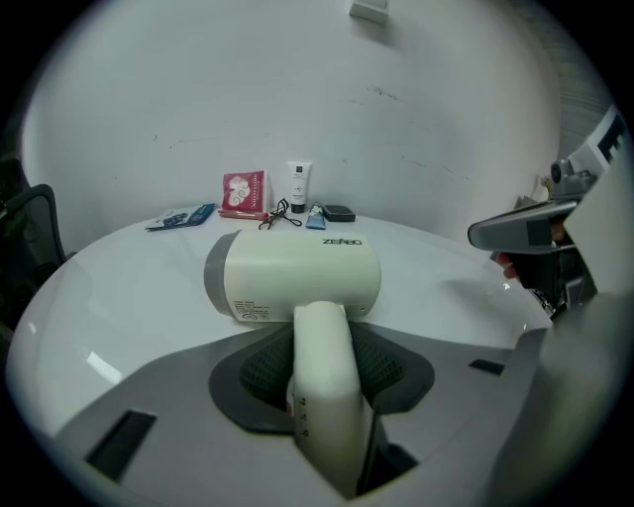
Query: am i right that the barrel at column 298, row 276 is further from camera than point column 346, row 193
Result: nope
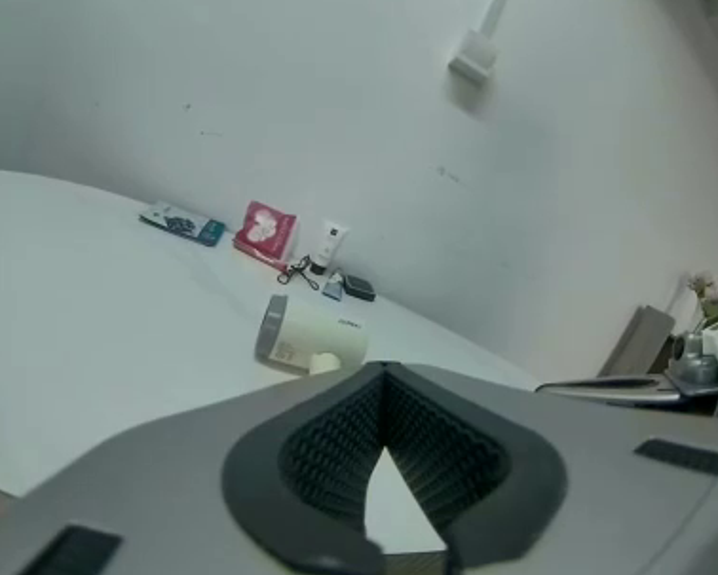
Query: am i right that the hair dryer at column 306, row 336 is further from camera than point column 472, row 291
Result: nope
